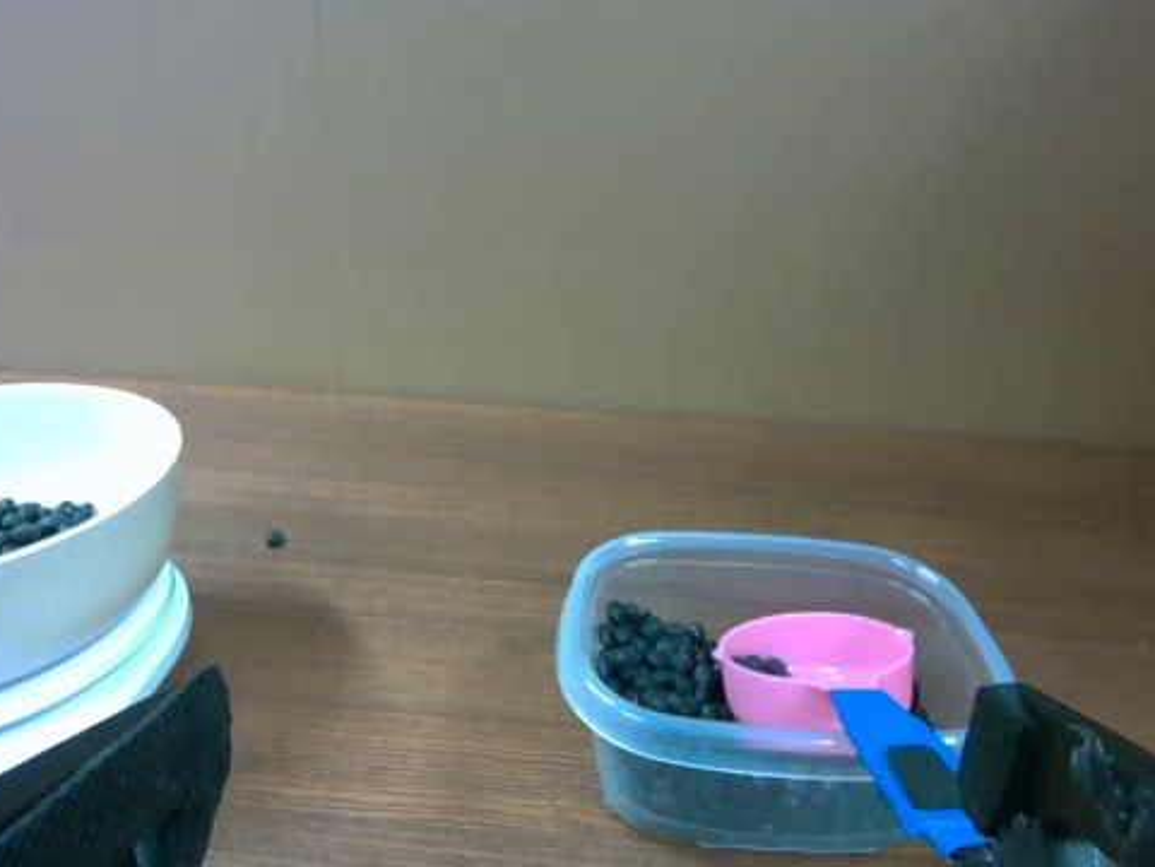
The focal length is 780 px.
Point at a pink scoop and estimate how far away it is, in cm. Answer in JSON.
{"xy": [845, 651], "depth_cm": 32.7}
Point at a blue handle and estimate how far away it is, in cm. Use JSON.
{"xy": [910, 759], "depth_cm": 21.4}
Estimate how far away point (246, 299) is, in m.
0.610
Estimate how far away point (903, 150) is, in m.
0.551
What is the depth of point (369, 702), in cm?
34.0
